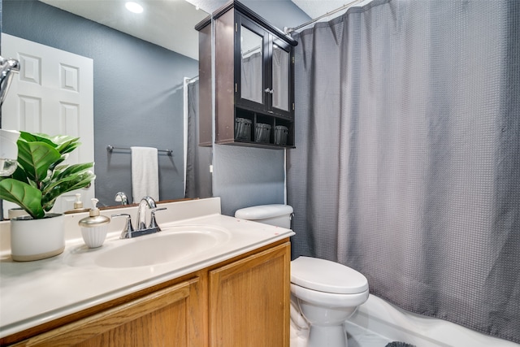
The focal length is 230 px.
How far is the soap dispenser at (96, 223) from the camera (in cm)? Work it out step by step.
Endpoints: (94, 198), (94, 248)
True size ≈ 17.0 cm
Size in the image = 248 − 198 = 50 px
Distance from the camera = focal length × true size / size in the image = 230 × 17.0 / 50 = 78.2 cm
